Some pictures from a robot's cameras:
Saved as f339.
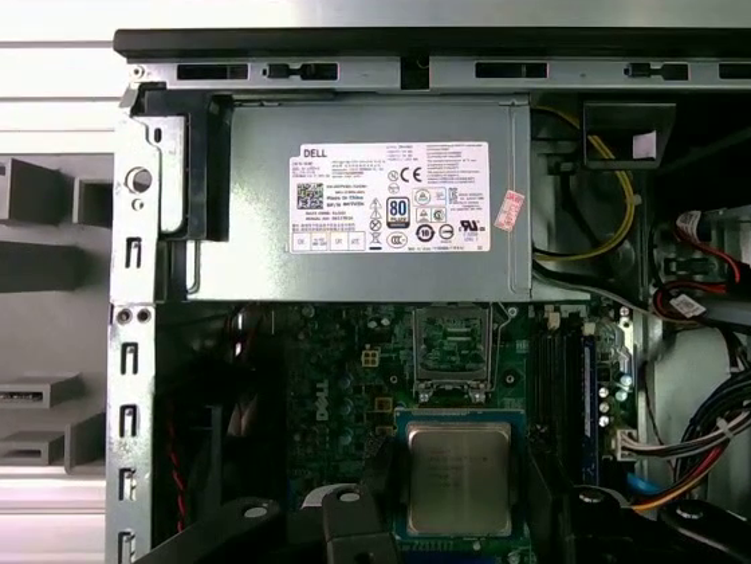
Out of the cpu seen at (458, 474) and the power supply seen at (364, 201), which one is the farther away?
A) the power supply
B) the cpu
A
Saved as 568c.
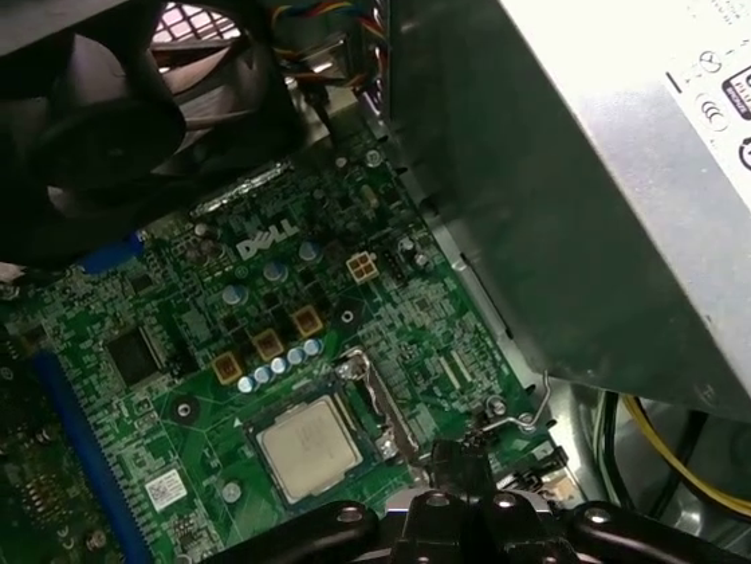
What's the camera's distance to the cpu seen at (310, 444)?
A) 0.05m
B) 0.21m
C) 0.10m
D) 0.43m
B
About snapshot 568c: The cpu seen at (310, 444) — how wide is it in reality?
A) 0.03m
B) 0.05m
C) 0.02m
A
